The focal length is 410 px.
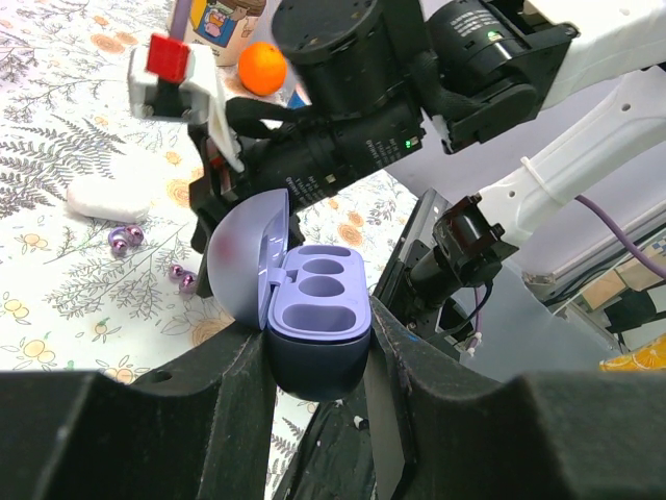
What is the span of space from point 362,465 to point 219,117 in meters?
0.30

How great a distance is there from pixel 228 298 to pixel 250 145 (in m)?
0.19

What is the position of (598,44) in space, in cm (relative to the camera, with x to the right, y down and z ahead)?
(16.6, -12.7, 24.4)

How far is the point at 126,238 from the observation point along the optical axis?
36.5 centimetres

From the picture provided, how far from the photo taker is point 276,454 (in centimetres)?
31.7

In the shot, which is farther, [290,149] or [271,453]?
[271,453]

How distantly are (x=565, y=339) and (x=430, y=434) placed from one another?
785mm

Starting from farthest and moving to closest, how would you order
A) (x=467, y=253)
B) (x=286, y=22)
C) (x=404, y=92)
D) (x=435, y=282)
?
1. (x=435, y=282)
2. (x=467, y=253)
3. (x=404, y=92)
4. (x=286, y=22)

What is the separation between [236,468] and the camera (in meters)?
0.08

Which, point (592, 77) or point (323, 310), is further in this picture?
point (592, 77)

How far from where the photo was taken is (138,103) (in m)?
0.21

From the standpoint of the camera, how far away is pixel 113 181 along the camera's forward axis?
1.201 feet

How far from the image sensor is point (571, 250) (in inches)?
28.92

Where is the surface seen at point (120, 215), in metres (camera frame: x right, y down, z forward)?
(-0.181, -0.034, 0.359)

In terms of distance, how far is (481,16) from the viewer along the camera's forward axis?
9.54 inches

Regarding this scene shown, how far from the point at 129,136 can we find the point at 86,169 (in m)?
0.07

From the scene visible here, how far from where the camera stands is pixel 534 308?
2.373ft

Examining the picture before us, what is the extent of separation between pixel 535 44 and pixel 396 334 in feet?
0.69

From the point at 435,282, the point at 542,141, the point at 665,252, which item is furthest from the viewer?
the point at 665,252

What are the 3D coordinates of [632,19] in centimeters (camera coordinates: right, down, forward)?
(18.5, -14.1, 24.3)

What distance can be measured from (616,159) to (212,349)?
42.6cm

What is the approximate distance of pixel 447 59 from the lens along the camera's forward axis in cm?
24.4

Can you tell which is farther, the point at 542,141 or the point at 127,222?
the point at 542,141
